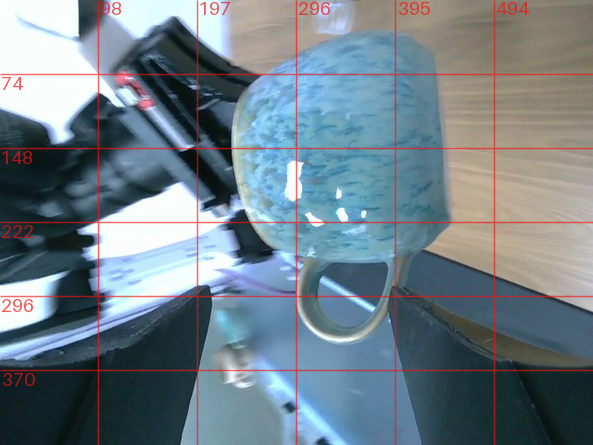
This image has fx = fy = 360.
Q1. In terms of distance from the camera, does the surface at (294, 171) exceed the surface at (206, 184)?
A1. no

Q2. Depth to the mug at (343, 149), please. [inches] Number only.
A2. 4.8

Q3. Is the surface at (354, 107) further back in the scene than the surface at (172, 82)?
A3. no

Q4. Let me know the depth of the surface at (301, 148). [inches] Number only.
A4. 5.0

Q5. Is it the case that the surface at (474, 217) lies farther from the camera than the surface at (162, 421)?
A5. yes

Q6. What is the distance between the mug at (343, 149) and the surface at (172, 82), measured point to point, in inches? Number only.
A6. 4.4

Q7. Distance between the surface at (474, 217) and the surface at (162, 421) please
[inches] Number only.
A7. 15.6

